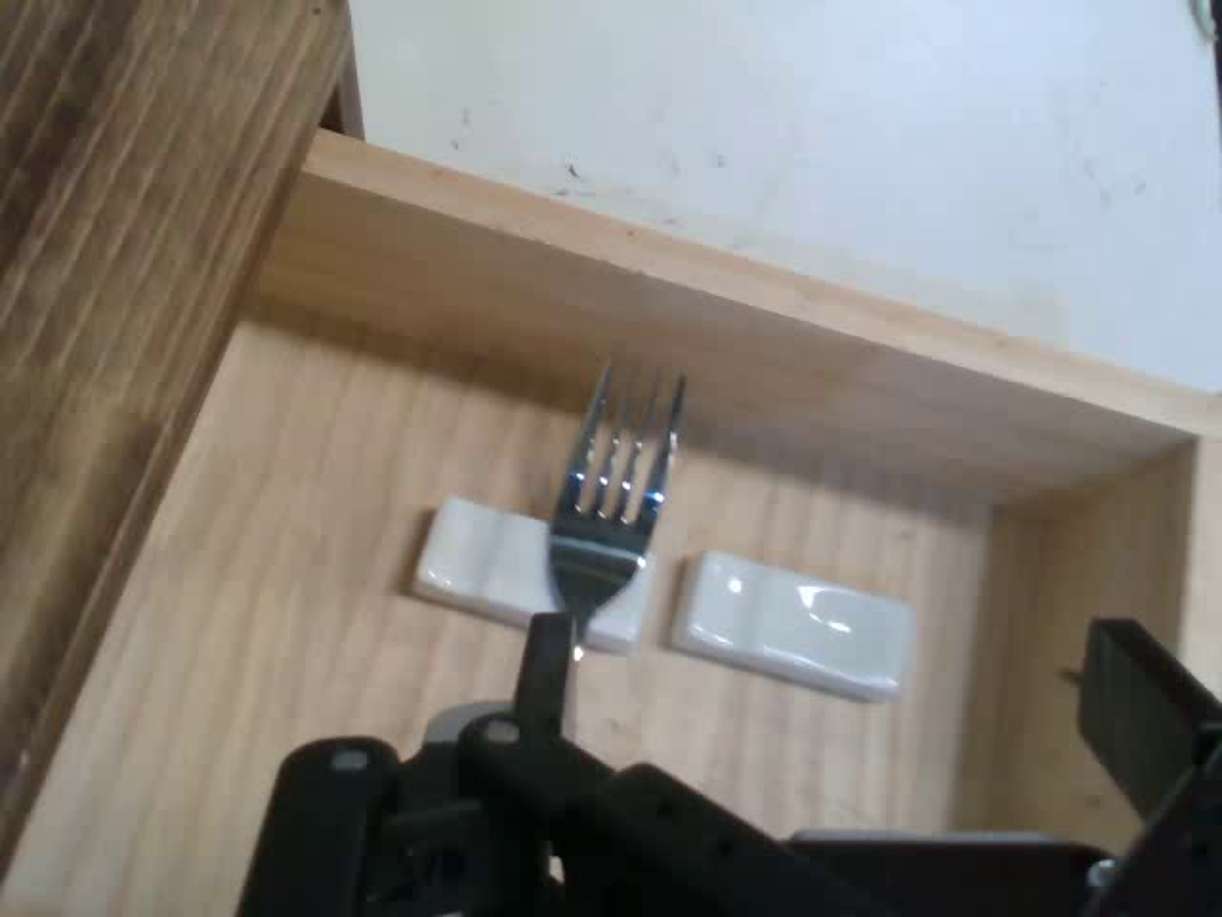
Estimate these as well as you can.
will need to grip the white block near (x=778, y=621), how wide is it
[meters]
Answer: About 0.035 meters, judging by the image.
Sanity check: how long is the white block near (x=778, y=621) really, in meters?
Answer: About 0.077 meters.
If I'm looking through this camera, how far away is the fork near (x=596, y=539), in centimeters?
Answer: About 37.6 centimeters from the camera.
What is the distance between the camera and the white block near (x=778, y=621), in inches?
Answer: It's 15.2 inches away.
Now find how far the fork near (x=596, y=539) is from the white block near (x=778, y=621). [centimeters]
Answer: Approximately 6.8 centimeters.
